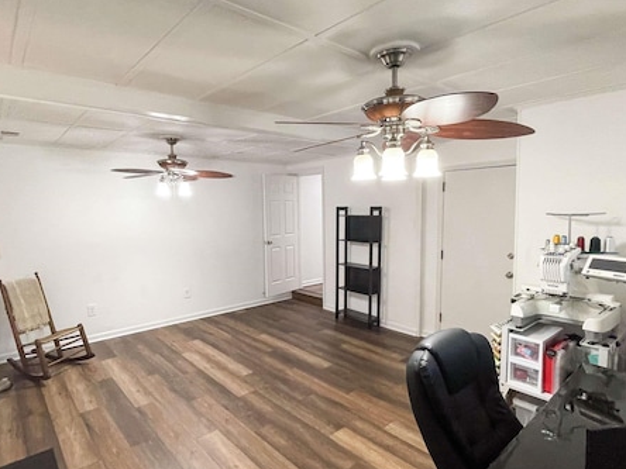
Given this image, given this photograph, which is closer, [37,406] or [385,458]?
[385,458]

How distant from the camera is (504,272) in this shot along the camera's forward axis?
3669mm

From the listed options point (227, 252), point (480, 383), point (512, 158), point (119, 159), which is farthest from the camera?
point (227, 252)

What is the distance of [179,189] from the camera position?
3.89 meters

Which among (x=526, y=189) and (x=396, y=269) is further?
(x=396, y=269)

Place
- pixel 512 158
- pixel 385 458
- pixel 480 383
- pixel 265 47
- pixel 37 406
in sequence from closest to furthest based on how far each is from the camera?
pixel 480 383, pixel 265 47, pixel 385 458, pixel 37 406, pixel 512 158

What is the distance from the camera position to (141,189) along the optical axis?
4.47m

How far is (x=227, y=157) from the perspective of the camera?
4892mm

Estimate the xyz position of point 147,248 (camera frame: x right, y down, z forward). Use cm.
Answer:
(-217, 19, 457)

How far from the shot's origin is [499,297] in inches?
147

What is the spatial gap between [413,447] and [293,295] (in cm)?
394

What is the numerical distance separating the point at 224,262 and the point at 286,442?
3313 millimetres

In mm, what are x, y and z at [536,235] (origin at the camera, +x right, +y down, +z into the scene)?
(1704, 15, 2846)

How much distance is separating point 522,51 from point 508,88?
579 millimetres

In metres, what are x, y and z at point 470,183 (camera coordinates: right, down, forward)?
(1.64, -0.53, 3.88)

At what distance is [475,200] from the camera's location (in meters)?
3.85

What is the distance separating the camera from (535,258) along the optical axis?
285cm

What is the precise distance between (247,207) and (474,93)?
15.2 ft

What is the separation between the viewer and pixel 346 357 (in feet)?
12.5

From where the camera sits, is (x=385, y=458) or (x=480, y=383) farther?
(x=385, y=458)

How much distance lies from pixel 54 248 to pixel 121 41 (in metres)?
3.14

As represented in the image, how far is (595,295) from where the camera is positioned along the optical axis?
2387mm

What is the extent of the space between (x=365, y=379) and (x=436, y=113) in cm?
266
